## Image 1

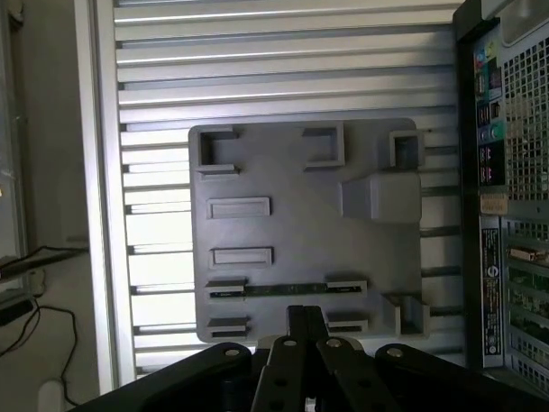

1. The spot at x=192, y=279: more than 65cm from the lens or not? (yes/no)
No
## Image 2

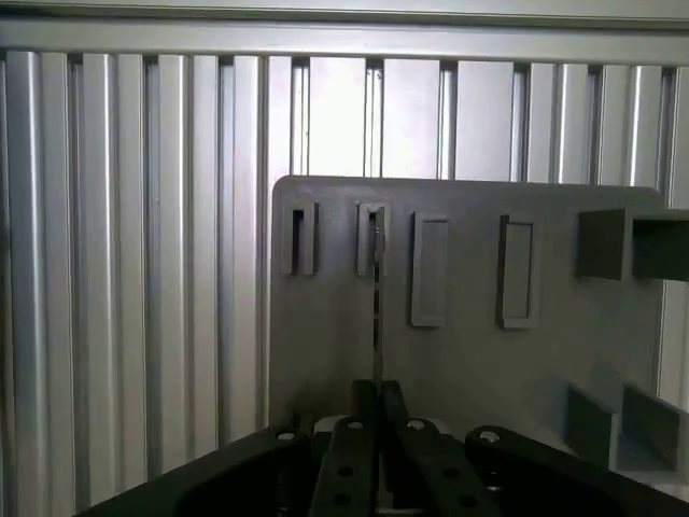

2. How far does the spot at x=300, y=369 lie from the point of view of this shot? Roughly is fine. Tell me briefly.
Close to 23cm.
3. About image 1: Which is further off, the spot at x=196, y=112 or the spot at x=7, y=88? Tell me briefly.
Farther: the spot at x=7, y=88
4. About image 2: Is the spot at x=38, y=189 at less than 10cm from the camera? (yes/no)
No
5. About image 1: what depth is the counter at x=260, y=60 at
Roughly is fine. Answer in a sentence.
That's 35cm.
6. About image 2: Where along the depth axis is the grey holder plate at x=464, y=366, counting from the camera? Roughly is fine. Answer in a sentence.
It's about 23cm away.
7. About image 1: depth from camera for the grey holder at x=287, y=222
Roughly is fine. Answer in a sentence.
I'd estimate 34cm.
